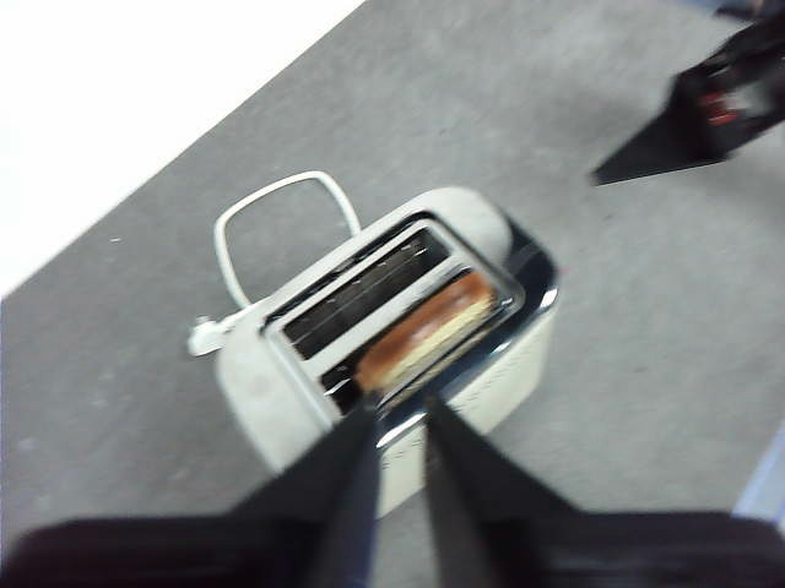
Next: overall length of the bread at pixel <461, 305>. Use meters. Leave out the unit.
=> 0.114
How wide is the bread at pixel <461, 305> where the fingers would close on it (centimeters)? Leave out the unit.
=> 3.6
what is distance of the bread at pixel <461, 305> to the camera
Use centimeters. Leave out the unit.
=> 38.1
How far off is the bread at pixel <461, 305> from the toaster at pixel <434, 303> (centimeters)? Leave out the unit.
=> 1.9
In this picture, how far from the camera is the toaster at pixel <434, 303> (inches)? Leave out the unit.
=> 15.1
